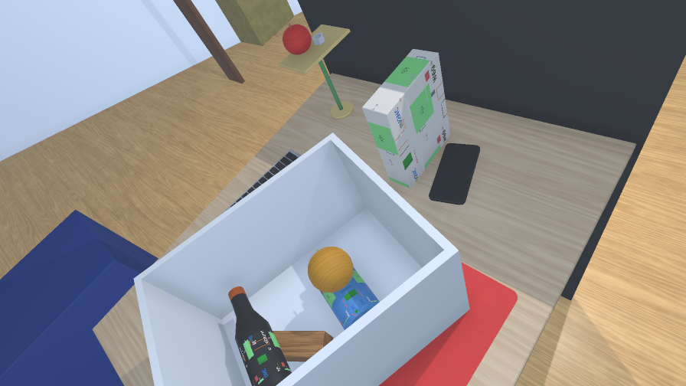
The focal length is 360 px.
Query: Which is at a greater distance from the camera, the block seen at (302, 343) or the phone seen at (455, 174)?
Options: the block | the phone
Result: the phone
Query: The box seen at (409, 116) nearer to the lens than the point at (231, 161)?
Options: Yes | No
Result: Yes
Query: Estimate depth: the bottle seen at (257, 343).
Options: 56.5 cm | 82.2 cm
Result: 56.5 cm
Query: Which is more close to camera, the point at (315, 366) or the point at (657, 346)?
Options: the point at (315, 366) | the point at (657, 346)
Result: the point at (315, 366)
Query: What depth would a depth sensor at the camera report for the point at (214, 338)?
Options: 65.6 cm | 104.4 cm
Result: 65.6 cm
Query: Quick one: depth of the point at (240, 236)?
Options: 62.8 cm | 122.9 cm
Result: 62.8 cm
